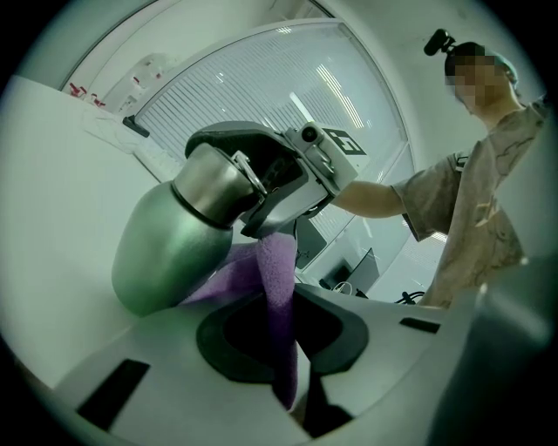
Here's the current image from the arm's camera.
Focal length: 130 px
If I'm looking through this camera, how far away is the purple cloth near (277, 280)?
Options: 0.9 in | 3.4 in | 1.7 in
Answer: 3.4 in
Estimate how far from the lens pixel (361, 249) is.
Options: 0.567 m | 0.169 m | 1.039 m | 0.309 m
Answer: 1.039 m
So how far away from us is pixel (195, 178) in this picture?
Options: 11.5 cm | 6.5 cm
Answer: 6.5 cm
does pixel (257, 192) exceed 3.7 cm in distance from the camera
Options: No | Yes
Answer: Yes
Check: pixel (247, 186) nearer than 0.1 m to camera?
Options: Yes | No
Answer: Yes
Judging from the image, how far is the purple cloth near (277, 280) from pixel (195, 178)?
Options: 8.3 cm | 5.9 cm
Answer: 8.3 cm
